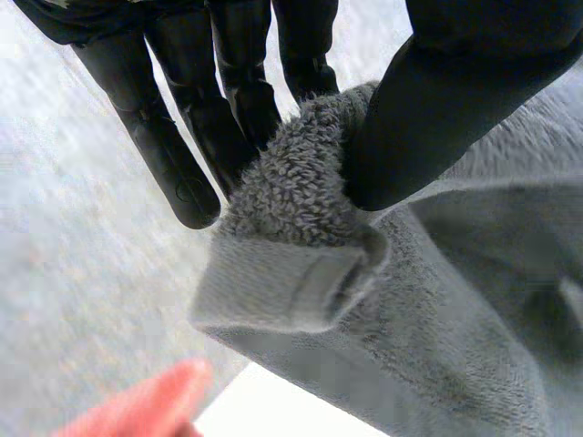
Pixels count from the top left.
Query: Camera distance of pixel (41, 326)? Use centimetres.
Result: 56.6 cm
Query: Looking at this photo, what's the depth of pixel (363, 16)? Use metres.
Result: 0.862 m
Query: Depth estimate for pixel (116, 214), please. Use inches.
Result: 24.4 in
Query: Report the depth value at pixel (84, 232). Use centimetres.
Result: 59.9 cm
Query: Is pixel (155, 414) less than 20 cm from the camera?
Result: nope
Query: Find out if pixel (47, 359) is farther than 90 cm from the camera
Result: nope
